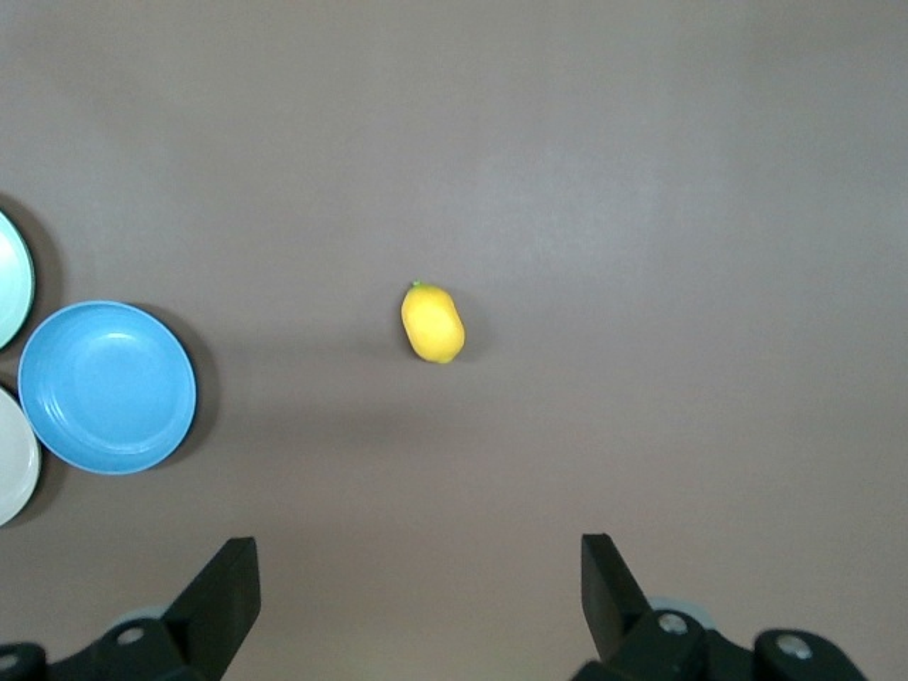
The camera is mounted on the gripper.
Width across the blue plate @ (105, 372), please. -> 7.6 inches
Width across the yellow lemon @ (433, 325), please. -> 2.3 inches
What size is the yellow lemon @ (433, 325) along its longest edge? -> 3.8 inches
